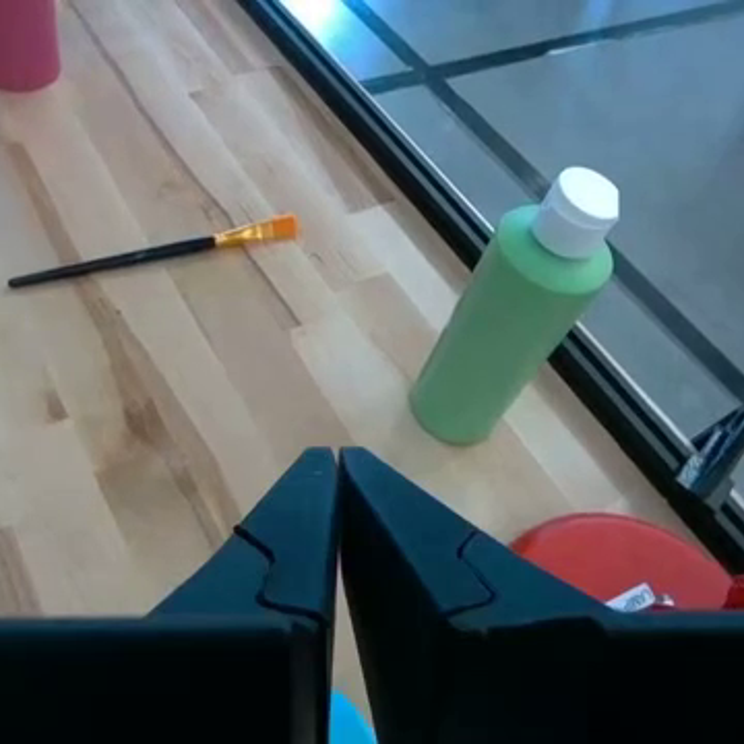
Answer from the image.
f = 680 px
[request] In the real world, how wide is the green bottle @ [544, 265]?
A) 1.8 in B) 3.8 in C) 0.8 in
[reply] A) 1.8 in
